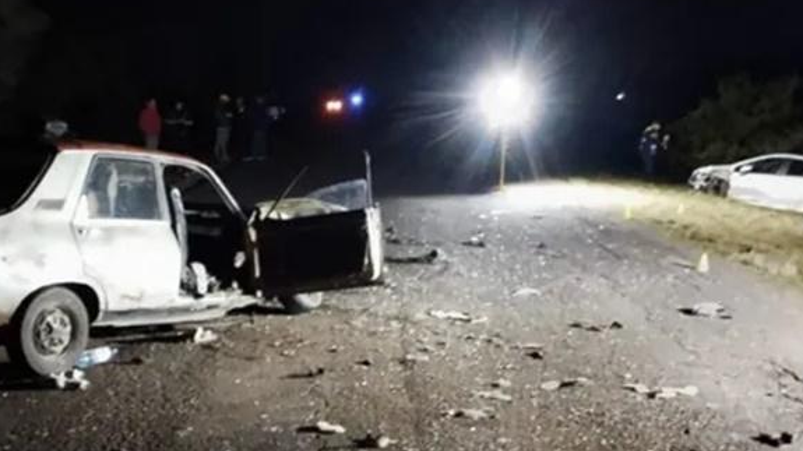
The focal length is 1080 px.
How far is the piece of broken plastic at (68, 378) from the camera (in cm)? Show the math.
Edges: (52, 378), (88, 380)
Physical size ≈ 25.4 cm
Size in the image = √((88 - 52)² + (380 - 378)²) = 36 px
Distance from the camera = focal length · physical size / size in the image = 1080 · 25.4 / 36 = 762.0 cm
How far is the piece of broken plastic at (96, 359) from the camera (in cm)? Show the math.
Edges: (74, 365), (118, 351)
Physical size ≈ 35.0 cm
Size in the image = √((118 - 74)² + (365 - 351)²) = 46 px
Distance from the camera = focal length · physical size / size in the image = 1080 · 35.0 / 46 = 821.7 cm
